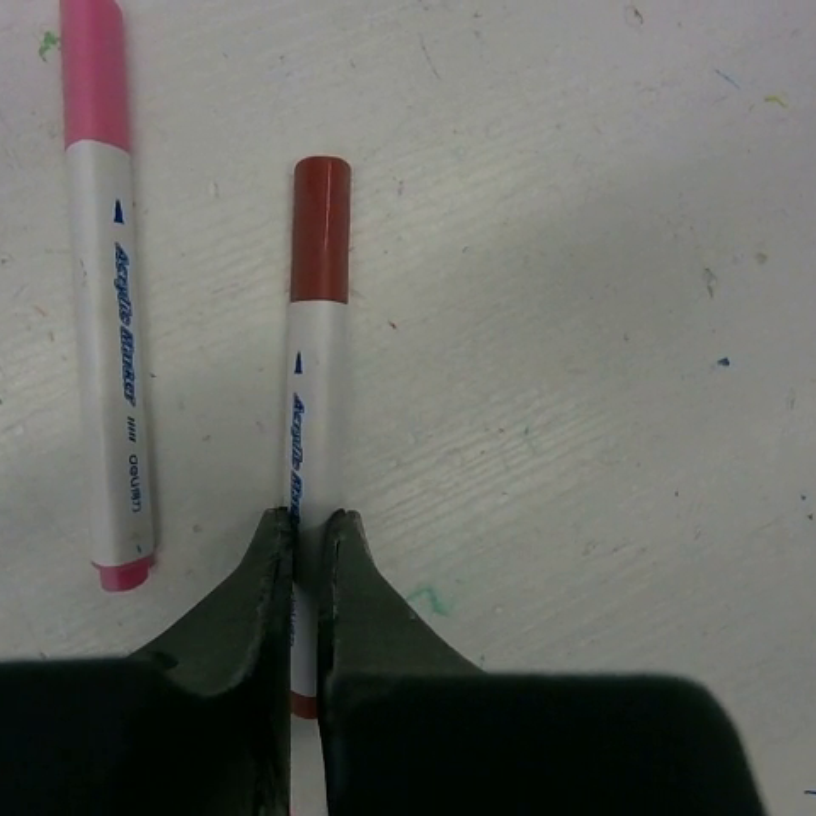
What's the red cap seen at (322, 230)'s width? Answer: I'd say 1.2 cm.
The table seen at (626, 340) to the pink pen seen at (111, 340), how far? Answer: The distance is about 11.8 cm.
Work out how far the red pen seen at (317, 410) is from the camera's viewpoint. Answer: 14.5 cm or so.
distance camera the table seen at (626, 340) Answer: It's 16.0 cm away.
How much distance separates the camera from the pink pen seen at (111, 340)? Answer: Roughly 13.6 cm.
